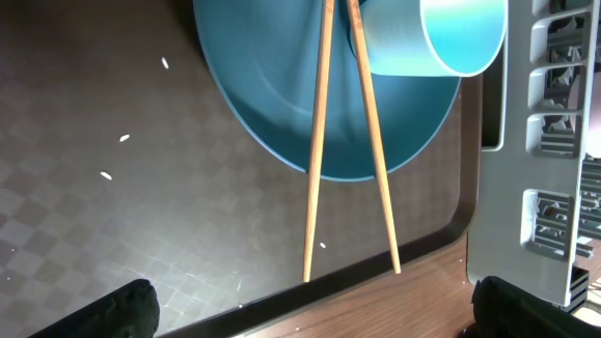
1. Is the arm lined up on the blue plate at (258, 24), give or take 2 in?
No
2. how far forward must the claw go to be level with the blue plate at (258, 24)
17.4 cm
